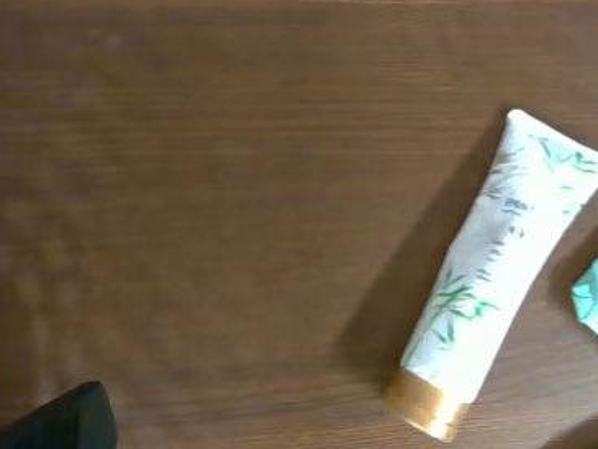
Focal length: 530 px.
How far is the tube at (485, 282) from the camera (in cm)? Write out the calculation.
Real size ≈ 21.0 cm
Opposite edges: (411, 423), (563, 136)
Apparent size = √((563 − 411)² + (423 − 136)²) = 325 px
Depth = focal length × real size / apparent size = 530 × 21.0 / 325 = 34.2 cm
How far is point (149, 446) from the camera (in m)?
0.332
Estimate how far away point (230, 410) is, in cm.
33.9
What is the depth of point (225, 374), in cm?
34.0
